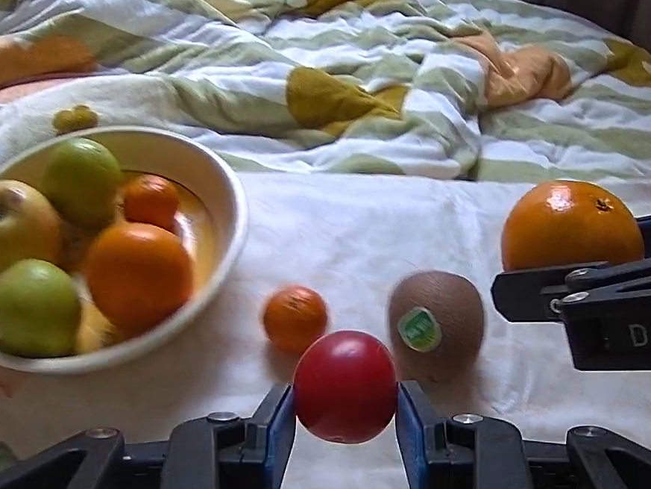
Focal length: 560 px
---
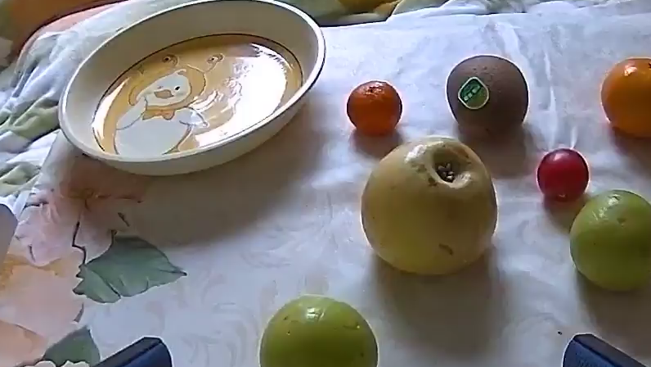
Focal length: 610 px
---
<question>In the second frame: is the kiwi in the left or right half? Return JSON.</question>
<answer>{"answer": "right"}</answer>
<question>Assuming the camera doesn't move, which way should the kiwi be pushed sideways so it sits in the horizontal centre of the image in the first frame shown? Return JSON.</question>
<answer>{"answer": "left"}</answer>
